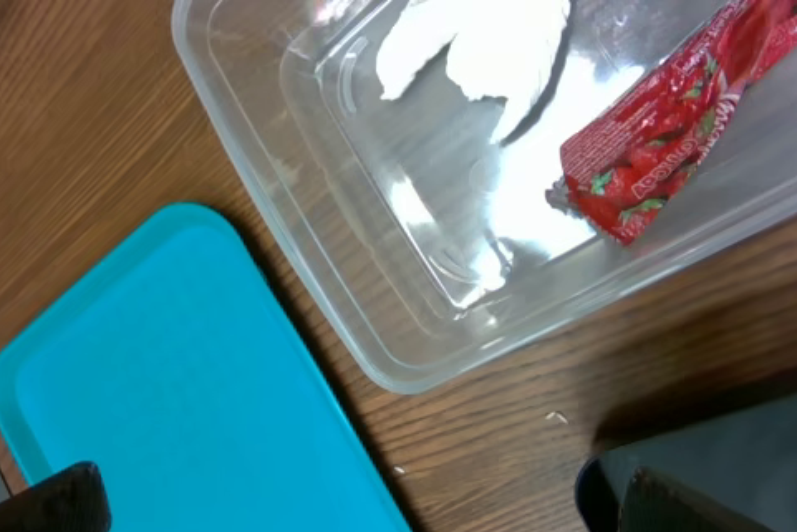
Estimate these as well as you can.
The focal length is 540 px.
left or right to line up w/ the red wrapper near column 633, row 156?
The red wrapper near column 633, row 156? right.
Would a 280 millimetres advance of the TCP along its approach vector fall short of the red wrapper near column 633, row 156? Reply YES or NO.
NO
